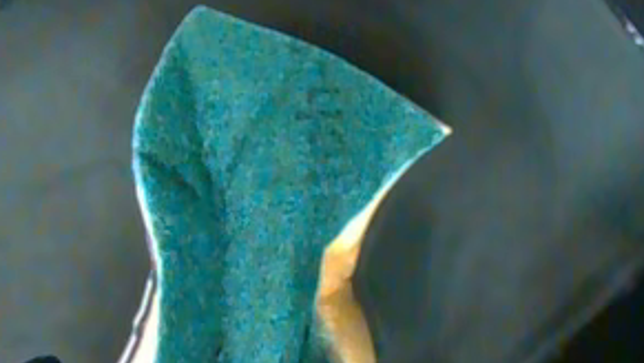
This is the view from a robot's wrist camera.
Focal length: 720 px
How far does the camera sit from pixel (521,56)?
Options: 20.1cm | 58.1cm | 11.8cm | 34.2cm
20.1cm
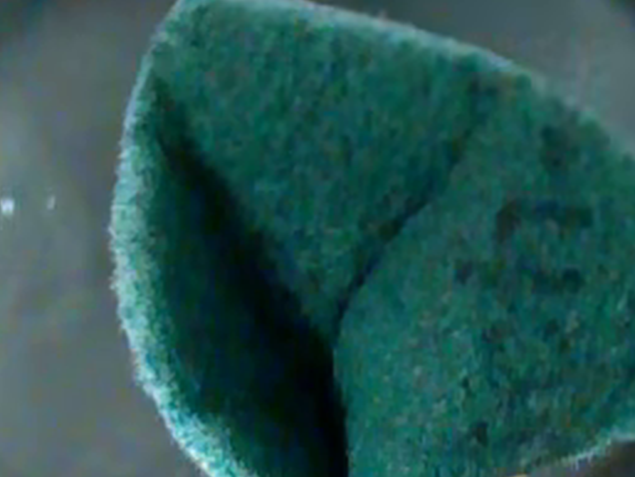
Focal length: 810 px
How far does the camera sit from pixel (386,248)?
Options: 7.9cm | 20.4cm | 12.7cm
7.9cm
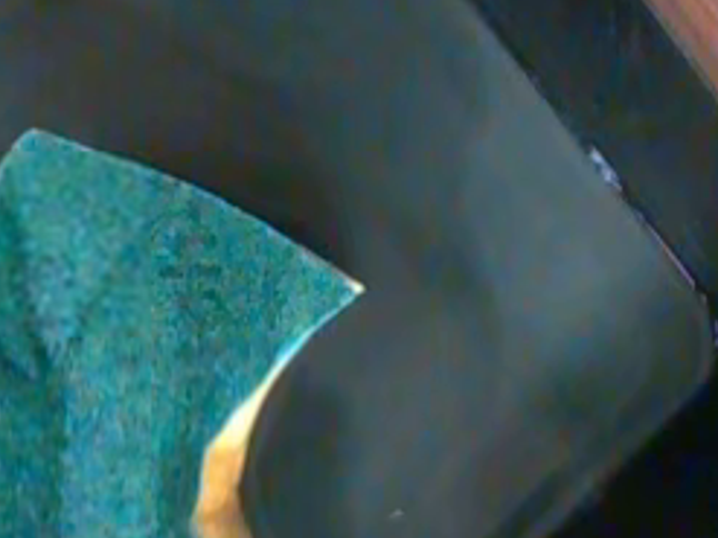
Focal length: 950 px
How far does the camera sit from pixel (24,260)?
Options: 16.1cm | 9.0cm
16.1cm
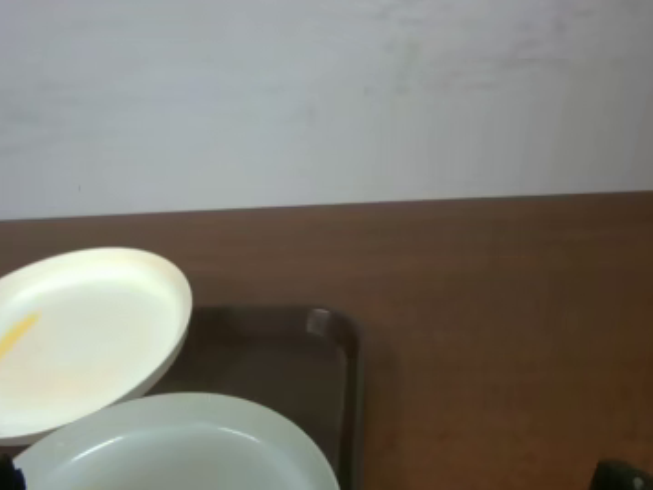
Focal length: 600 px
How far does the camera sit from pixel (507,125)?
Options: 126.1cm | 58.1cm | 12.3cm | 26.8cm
58.1cm
